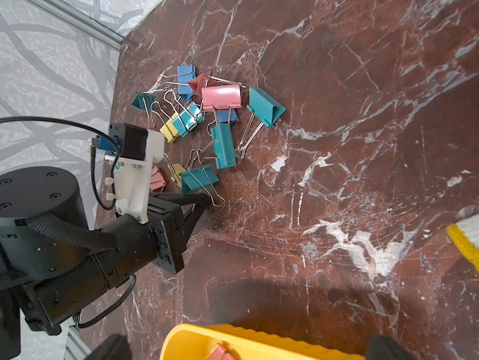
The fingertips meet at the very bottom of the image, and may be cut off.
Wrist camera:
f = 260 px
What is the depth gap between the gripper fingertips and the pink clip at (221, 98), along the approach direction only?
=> 0.290 m
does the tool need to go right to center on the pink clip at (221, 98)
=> No
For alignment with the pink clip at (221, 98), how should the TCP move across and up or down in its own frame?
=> 0.036 m left, 0.040 m up
